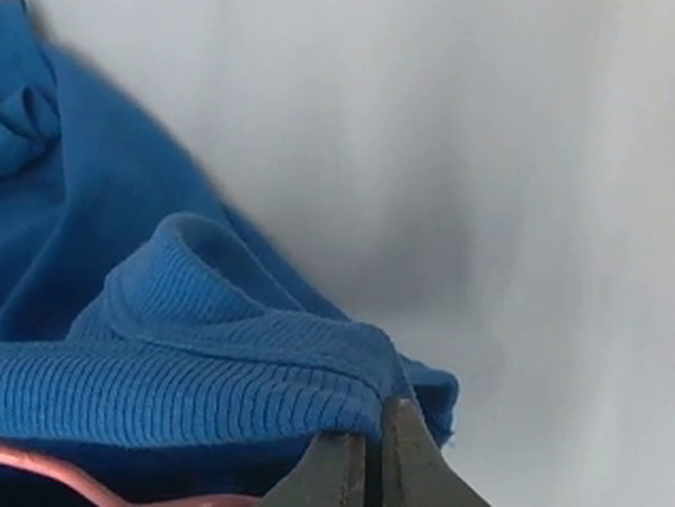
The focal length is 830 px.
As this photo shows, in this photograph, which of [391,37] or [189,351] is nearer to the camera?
[189,351]

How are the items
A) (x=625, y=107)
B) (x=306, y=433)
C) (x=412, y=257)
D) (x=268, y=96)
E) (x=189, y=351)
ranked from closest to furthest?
(x=306, y=433) < (x=189, y=351) < (x=625, y=107) < (x=412, y=257) < (x=268, y=96)

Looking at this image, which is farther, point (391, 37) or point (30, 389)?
point (391, 37)

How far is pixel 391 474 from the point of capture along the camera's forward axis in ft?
0.332

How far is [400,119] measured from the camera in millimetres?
346

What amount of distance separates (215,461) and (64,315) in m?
0.219

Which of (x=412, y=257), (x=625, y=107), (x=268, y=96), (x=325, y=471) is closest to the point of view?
(x=325, y=471)

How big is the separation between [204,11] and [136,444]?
11.29 inches

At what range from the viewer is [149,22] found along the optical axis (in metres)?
0.397

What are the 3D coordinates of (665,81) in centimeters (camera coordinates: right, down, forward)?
(12.2, -6.4, 30.6)

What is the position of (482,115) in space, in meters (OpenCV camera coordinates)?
(0.058, -0.054, 0.332)

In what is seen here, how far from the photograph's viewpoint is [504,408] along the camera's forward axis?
1.057 ft

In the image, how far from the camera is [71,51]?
1.359 feet

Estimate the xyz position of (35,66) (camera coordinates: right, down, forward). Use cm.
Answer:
(-14.2, -8.7, 40.4)

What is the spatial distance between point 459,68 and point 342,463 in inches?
10.19

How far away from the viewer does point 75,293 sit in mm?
342

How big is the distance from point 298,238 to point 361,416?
0.241 m

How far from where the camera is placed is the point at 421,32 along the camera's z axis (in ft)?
1.130

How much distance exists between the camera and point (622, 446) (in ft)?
0.997

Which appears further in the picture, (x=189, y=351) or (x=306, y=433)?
(x=189, y=351)

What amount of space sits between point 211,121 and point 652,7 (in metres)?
0.191

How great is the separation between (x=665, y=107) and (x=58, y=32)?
0.935 ft

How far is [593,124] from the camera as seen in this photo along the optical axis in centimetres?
31.5
